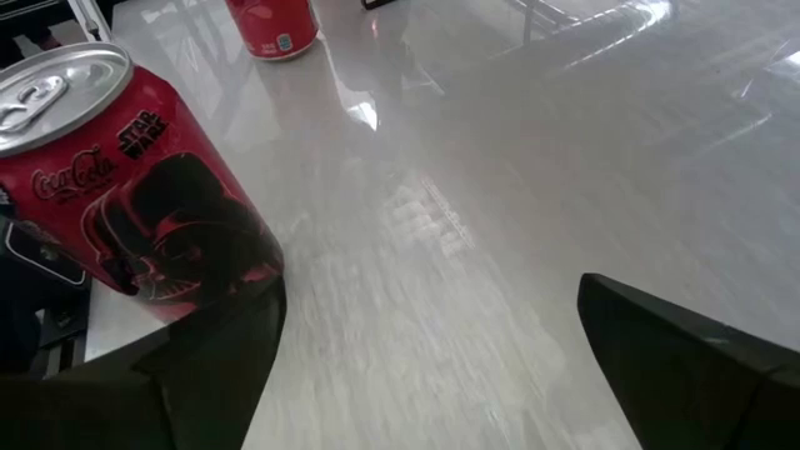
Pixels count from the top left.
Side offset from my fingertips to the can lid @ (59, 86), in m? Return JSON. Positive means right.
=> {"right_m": -0.112}
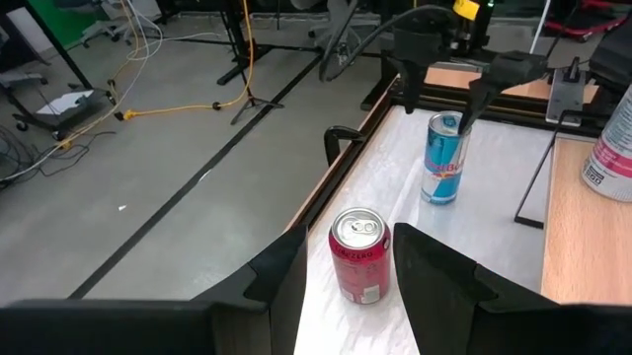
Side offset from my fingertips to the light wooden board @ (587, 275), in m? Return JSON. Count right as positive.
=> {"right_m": 0.188}
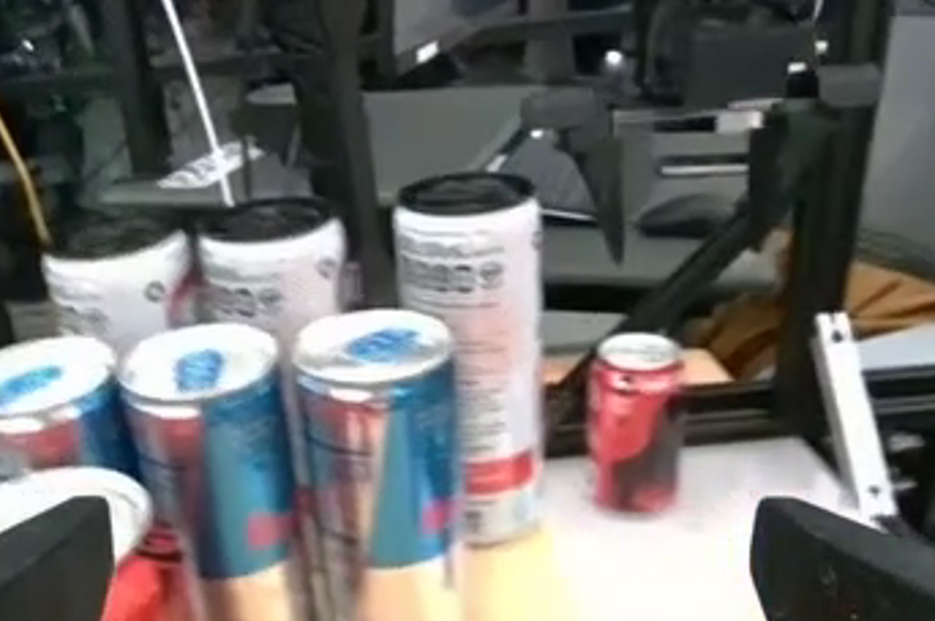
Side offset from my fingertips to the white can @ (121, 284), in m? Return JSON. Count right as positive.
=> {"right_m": -0.094}
